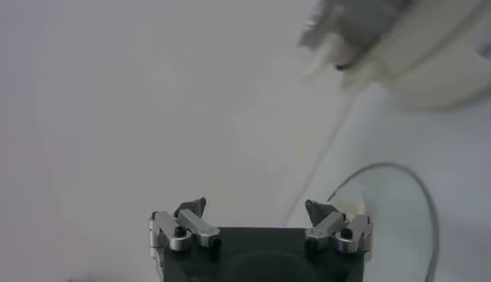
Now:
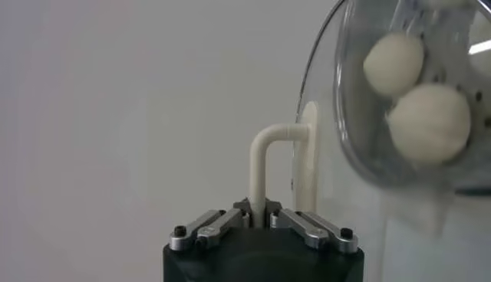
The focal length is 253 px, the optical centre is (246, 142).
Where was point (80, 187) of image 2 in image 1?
[92, 33]
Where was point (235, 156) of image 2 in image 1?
[224, 63]
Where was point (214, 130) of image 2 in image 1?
[217, 35]
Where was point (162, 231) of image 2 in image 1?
[141, 98]
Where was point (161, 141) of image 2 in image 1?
[172, 25]
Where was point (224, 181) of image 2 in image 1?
[207, 79]
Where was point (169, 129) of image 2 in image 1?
[182, 18]
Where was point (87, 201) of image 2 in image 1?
[93, 46]
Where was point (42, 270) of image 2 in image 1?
[33, 86]
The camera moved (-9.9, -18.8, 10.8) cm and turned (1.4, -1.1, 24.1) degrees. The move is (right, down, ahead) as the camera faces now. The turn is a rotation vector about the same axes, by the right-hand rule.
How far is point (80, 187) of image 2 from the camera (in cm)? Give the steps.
Match in image 1: (92, 33)
Lens distortion: small
Without the rotation = (92, 33) rotated by (-1.4, 1.1, -24.1) degrees = (70, 111)
Shift in y = 111 − 187 = -76 px
Pixels from centre = 111 − 142 = -31 px
Depth = (focal length × move down − pixels from centre × move ahead) / shift = (253 × (-18.8) − (-31) × 10.8) / (-76) = (-4756.4 − (-334.8)) / (-76) = -4421.6 / (-76) = 58.2 cm
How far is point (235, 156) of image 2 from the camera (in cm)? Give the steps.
Match in image 1: (224, 63)
Lens distortion: small
Without the rotation = (224, 63) rotated by (-1.4, 1.1, -24.1) degrees = (200, 84)
Shift in y = 84 − 156 = -72 px
Pixels from centre = 84 − 142 = -58 px
Depth = (focal length × move down − pixels from centre × move ahead) / shift = (253 × (-18.8) − (-58) × 10.8) / (-72) = (-4756.4 − (-626.4)) / (-72) = -4130 / (-72) = 57.4 cm
